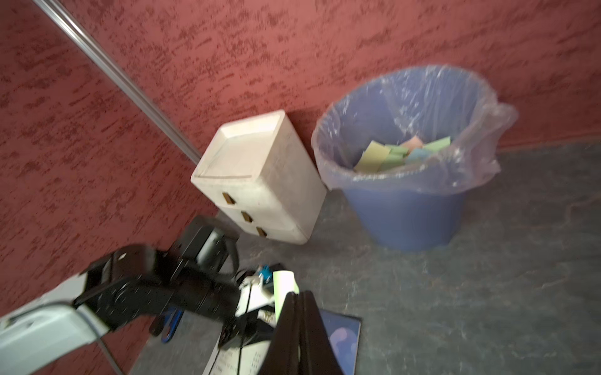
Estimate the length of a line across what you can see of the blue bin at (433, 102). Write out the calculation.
Physical size ≈ 25.9 cm
Edge pixels: (356, 88), (464, 193)
Size in pixels = √((464 - 356)² + (193 - 88)²) = 151 px
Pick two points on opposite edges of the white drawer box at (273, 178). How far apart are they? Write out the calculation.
Physical size ≈ 40.2 cm
Edge pixels: (218, 129), (316, 217)
Size in pixels = √((316 - 218)² + (217 - 129)²) = 132 px
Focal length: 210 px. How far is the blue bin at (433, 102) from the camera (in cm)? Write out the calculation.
Depth = focal length × physical size / size in pixels = 210 × 25.9 / 151 = 36.0 cm
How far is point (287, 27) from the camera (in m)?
0.47
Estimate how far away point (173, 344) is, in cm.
57.5
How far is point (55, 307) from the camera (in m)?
0.22
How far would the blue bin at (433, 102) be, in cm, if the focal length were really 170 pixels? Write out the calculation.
Depth = focal length × physical size / size in pixels = 170 × 25.9 / 151 = 29.2 cm
